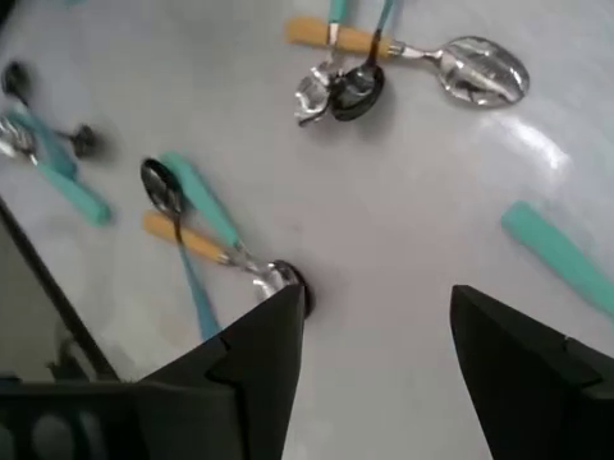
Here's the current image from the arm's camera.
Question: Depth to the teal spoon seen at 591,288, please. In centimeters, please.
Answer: 23.5 centimeters

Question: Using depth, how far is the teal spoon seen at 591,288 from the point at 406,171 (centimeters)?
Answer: 13.9 centimeters

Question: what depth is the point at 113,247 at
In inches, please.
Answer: 16.2 inches

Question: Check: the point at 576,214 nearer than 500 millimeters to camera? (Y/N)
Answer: Y

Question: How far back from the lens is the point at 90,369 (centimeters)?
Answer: 40.2 centimeters

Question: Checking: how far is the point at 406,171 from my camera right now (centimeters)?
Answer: 29.3 centimeters

